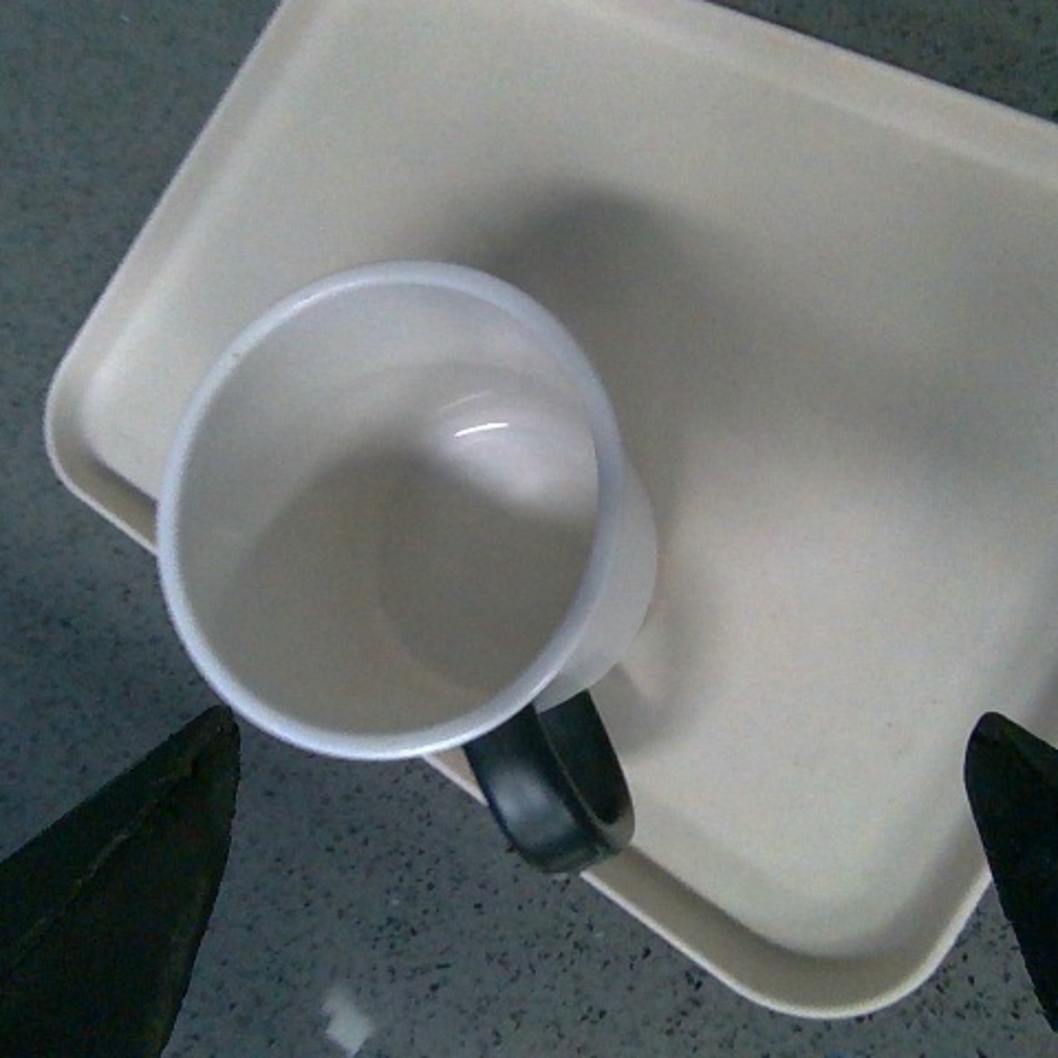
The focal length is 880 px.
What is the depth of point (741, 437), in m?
0.228
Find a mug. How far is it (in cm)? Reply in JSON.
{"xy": [411, 552], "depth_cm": 24.7}
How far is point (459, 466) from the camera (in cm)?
24.7
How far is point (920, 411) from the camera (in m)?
0.217
